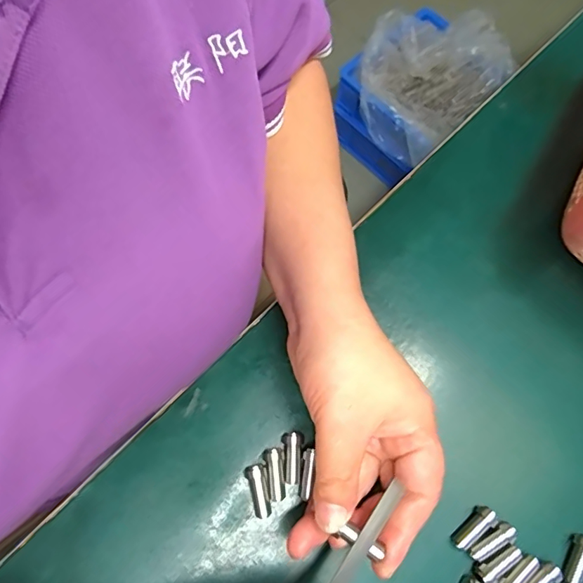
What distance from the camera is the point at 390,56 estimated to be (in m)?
1.09

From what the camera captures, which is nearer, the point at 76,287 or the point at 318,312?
the point at 76,287

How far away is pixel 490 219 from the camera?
0.34m

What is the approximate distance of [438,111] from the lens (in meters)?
1.08

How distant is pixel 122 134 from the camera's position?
0.19m

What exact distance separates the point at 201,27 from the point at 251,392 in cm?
18.9

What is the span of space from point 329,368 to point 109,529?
14.6 cm

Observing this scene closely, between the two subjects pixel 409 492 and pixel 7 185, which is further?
pixel 409 492

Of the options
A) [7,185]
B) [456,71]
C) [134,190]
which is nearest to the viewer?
[7,185]

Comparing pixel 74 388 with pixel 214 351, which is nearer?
pixel 74 388

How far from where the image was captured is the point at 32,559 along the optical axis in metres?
0.24

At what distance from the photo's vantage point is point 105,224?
0.20 m

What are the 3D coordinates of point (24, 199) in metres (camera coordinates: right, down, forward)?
(-0.096, -0.033, 0.175)

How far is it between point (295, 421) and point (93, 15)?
0.22m

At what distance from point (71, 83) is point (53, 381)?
0.400 ft

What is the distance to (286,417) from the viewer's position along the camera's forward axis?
0.28 metres

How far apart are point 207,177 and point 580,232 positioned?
238 millimetres

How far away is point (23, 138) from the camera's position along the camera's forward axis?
16.6 cm

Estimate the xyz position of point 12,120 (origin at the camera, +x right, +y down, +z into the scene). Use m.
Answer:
(-0.093, -0.057, 0.161)

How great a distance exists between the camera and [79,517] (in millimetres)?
255

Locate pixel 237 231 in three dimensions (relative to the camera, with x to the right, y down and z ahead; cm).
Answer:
(-2.8, -3.1, 24.8)

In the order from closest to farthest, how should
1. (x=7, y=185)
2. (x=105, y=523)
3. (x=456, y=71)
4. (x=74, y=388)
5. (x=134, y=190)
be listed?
(x=7, y=185)
(x=134, y=190)
(x=74, y=388)
(x=105, y=523)
(x=456, y=71)

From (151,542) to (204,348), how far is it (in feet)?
0.34
